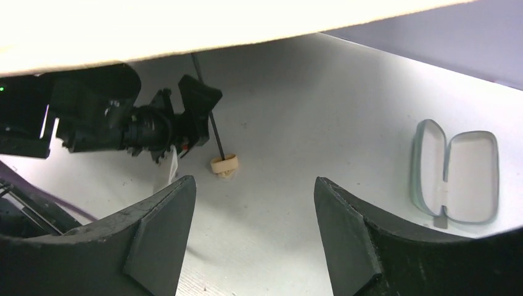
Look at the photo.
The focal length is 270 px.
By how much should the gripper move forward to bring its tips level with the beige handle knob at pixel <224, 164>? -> Something like 9.8 inches.
